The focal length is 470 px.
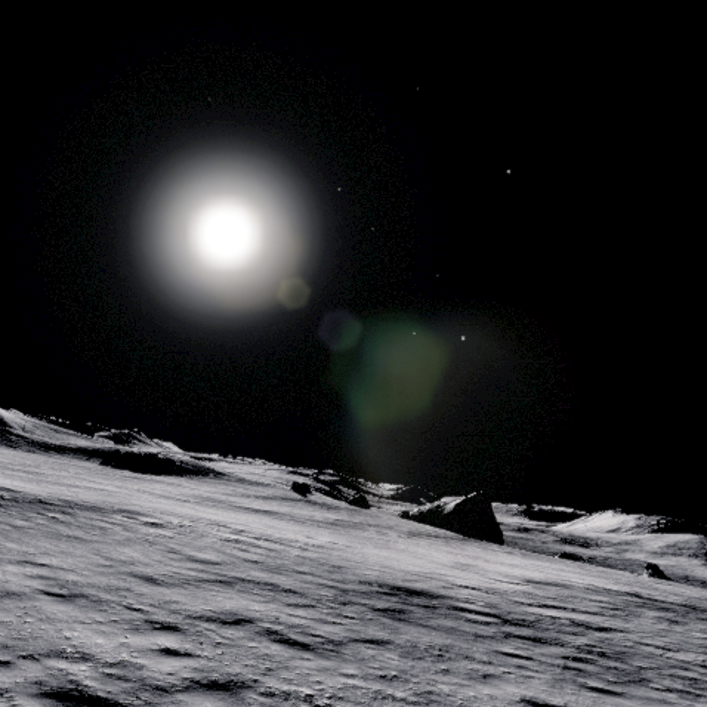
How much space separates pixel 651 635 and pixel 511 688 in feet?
36.5

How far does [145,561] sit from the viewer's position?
40.8 ft

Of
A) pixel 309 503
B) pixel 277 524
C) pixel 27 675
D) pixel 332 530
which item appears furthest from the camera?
pixel 309 503

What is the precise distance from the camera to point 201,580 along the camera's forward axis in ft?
38.5

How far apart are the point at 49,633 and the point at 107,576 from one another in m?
3.72

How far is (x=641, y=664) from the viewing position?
1274cm

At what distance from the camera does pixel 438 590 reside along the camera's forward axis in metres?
17.1

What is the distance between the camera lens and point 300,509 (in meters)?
44.7

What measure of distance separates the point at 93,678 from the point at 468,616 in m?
10.8

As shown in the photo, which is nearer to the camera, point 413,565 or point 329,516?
point 413,565

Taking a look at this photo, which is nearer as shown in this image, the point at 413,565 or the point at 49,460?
the point at 413,565

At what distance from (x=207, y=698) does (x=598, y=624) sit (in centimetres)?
1522

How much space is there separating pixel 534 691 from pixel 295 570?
8.16 metres

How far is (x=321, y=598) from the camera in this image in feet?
41.2

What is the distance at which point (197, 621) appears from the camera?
28.8 feet

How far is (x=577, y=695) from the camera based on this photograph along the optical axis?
30.8 feet

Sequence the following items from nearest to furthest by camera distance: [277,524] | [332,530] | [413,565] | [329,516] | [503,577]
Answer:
[413,565] < [503,577] < [277,524] < [332,530] < [329,516]

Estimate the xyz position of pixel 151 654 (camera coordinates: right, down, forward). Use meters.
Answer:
(-2.94, 4.30, 6.99)

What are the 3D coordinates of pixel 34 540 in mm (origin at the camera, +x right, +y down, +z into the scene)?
(-8333, 4859, 12104)

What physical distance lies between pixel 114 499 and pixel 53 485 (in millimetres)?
3698

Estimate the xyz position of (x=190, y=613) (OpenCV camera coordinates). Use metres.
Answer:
(-3.13, 4.87, 9.16)

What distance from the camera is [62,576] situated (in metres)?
9.68

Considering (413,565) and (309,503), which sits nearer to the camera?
(413,565)
